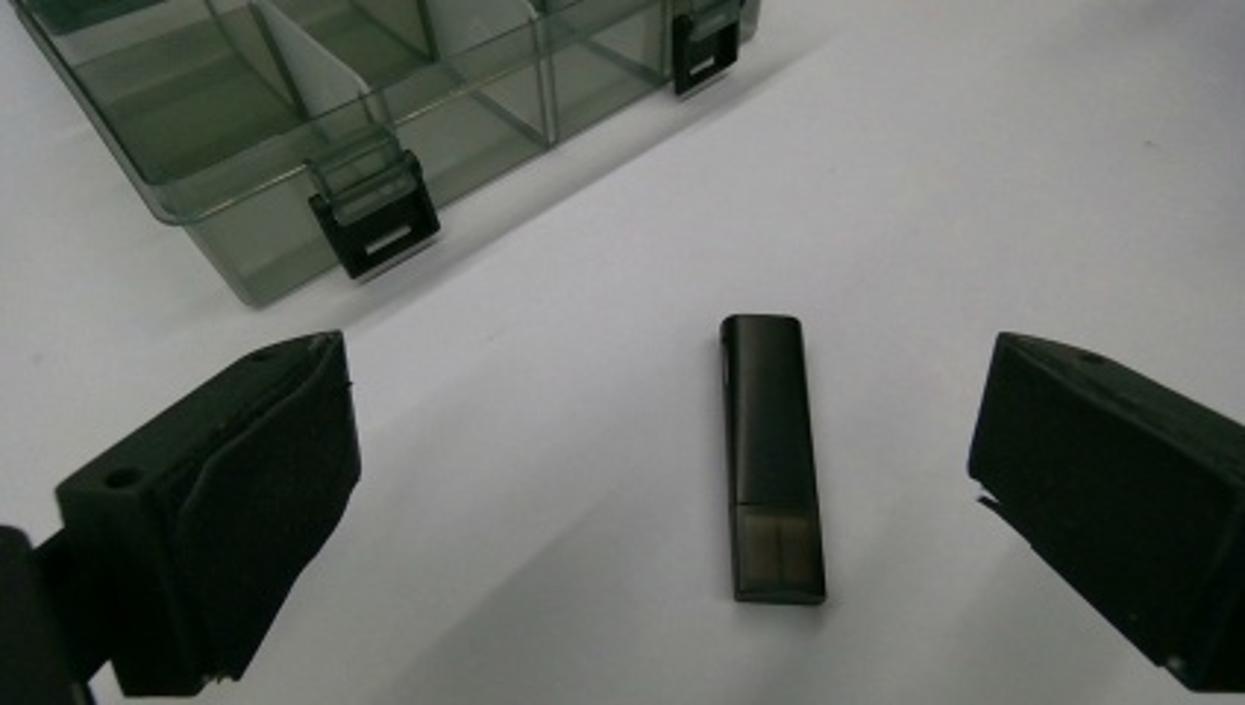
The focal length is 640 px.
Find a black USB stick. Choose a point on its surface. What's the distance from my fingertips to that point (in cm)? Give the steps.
Where the fingertips would meet: pixel (680, 389), depth ≈ 11.2 cm
Black USB stick: pixel (770, 453), depth ≈ 12.4 cm
Forward = object depth − fingertip depth = 12.4 − 11.2 = 1.2 cm
Right of the fingertips ≈ 1.9 cm
Down from the fingertips ≈ 1.3 cm
Distance = √(forward² + right² + down²) = √(1.2² + 1.9² + 1.3²) = 2.6 cm
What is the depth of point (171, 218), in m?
0.129
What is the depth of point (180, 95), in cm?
21.4
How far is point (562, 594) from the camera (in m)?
0.117
